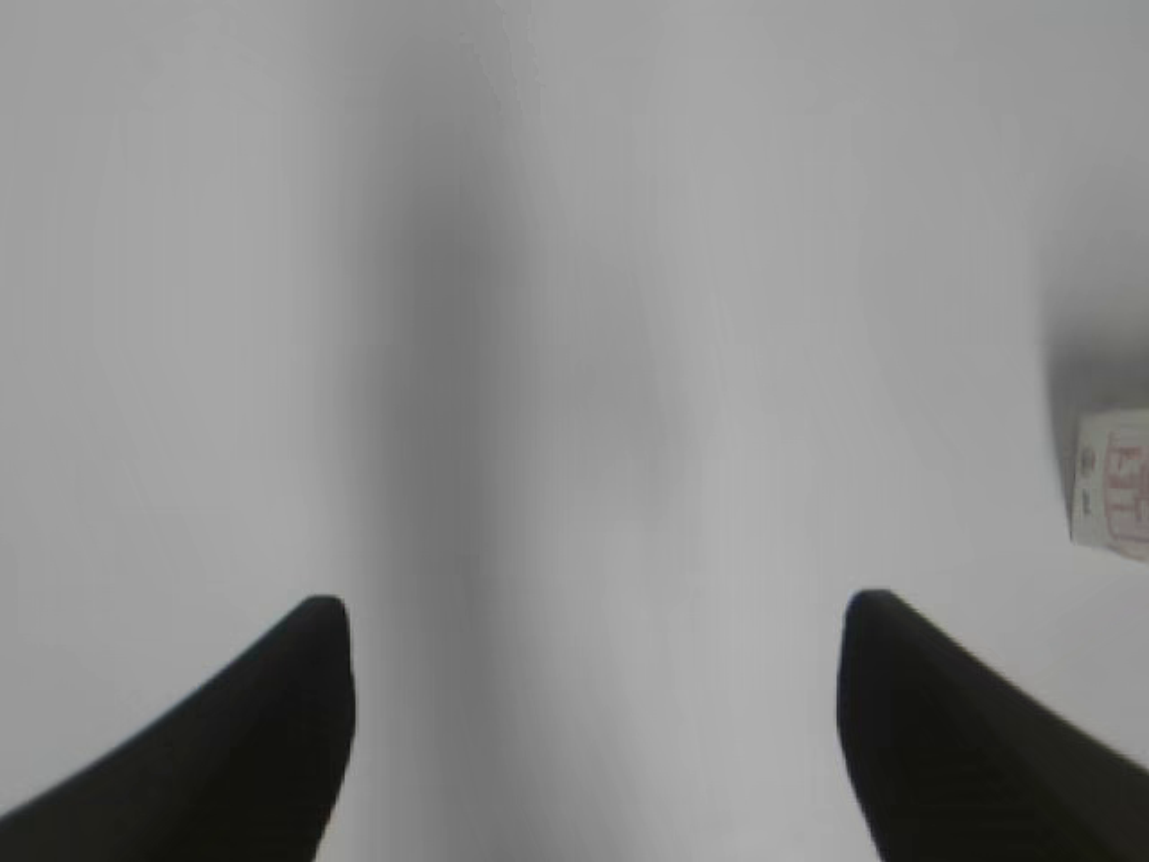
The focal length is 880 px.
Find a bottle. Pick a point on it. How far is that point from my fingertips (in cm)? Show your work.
Where the fingertips would meet: pixel (594, 662), depth ≈ 12.0 cm
Bottle: pixel (1112, 480), depth ≈ 30.6 cm
Ahead = object depth - fingertip depth = 30.6 - 12.0 = 18.6 cm
Right of the fingertips ≈ 18.2 cm
Down from the fingertips ≈ -0.8 cm
Distance = sqrt(ahead^2 + right^2 + down^2) = sqrt(18.6^2 + 18.2^2 + (-0.8)^2) = 26.0 cm
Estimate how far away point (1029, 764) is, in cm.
7.8
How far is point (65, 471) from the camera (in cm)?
37.0
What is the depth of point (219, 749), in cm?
8.3
